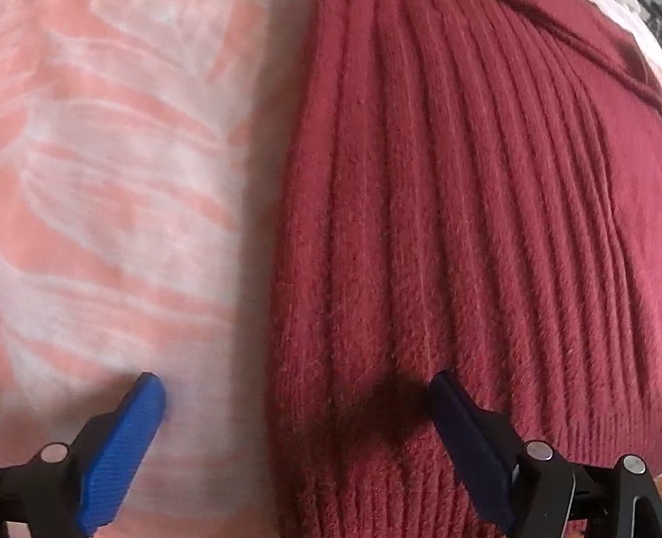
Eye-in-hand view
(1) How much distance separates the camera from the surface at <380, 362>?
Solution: Roughly 4.6 inches.
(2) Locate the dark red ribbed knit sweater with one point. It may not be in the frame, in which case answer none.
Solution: <491, 198>
